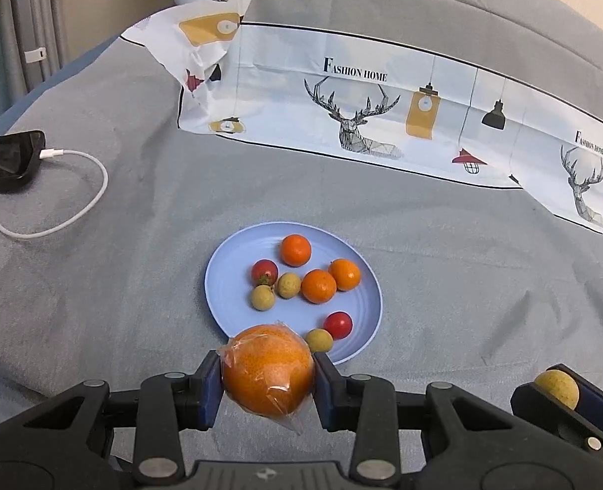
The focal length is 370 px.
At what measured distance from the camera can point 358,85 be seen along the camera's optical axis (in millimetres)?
687

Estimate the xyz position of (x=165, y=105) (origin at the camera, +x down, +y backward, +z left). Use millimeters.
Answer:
(-202, -478, 190)

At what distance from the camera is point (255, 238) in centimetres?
45.1

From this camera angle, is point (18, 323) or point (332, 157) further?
point (332, 157)

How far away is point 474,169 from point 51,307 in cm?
73.3

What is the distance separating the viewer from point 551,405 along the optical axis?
11.8 centimetres

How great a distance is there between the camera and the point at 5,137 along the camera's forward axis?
26.3cm

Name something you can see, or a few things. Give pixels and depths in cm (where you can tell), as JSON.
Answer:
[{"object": "blue plate", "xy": [221, 296], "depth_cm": 38.9}, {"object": "white cable", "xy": [51, 232]}, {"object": "printed pillowcase", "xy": [380, 102], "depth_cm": 70.5}, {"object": "grey bedspread", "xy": [455, 286], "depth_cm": 47.9}]

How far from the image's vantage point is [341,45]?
2.095 ft

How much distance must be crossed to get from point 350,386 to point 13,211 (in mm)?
292

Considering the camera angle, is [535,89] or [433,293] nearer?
[433,293]

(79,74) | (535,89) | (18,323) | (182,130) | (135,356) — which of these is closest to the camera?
(18,323)

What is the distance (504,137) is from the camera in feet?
2.35

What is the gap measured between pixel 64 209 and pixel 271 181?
32.9cm

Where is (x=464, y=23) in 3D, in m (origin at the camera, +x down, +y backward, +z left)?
(-0.442, -0.592, -0.331)

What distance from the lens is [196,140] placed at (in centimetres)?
58.5

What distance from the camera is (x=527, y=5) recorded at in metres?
0.55

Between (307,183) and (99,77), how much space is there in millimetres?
342
